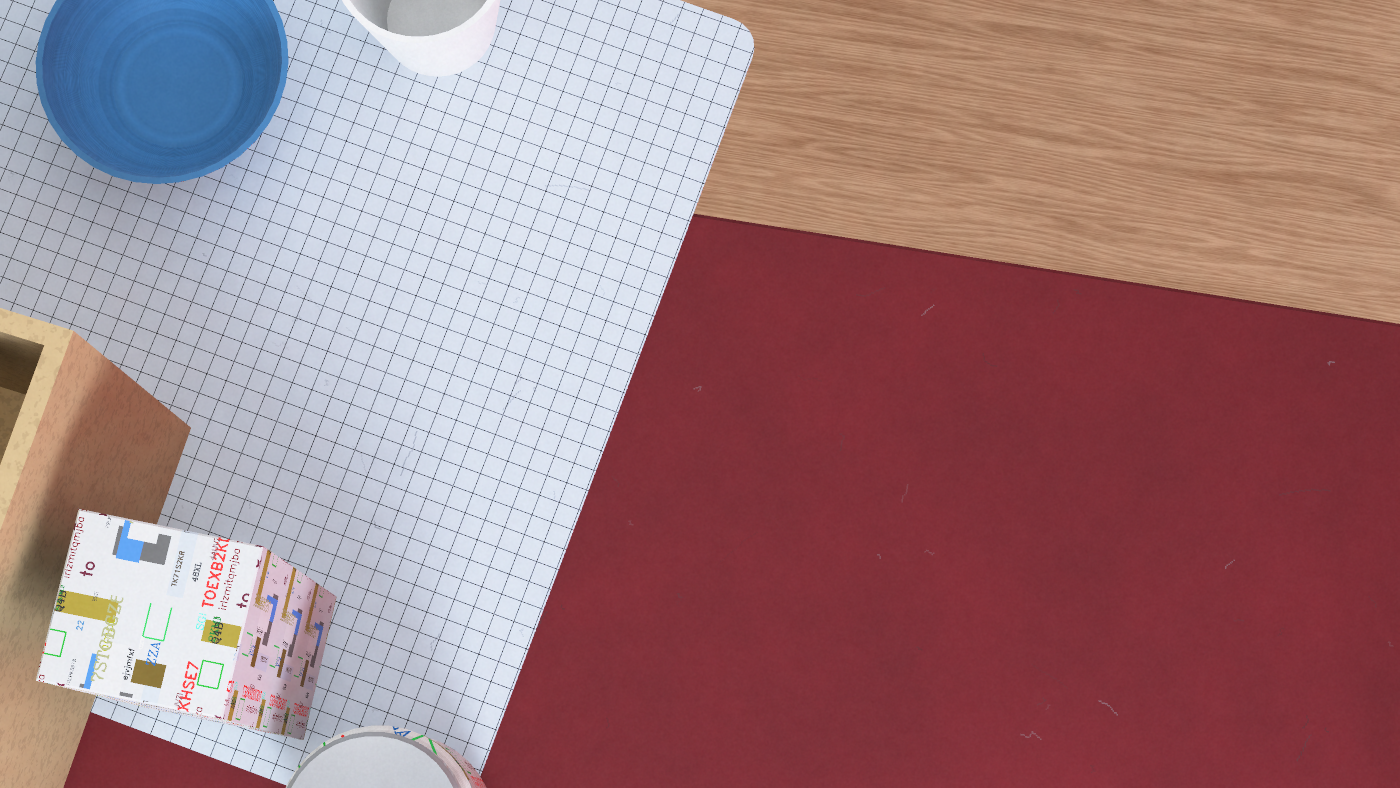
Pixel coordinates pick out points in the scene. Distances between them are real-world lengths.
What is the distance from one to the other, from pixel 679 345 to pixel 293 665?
0.238 m

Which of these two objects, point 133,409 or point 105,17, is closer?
point 133,409

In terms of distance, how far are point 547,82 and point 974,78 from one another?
41.01 inches

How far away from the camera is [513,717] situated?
1118 millimetres

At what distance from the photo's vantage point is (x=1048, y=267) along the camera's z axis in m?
2.124

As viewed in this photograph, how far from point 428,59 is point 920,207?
1.057 meters

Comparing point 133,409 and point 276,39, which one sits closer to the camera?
point 133,409

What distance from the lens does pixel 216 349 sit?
114.7 cm

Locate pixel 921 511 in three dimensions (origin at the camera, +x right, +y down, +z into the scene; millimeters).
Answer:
(103, 55, 1136)

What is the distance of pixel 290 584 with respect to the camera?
1.005m

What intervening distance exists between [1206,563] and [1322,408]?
0.093m

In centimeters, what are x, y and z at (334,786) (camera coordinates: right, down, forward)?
(-15.0, 16.1, 100.1)

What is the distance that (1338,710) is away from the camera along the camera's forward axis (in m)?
1.120

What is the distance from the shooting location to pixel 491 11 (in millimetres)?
1103

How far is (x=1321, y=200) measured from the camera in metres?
2.136

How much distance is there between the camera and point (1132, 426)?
114.3cm
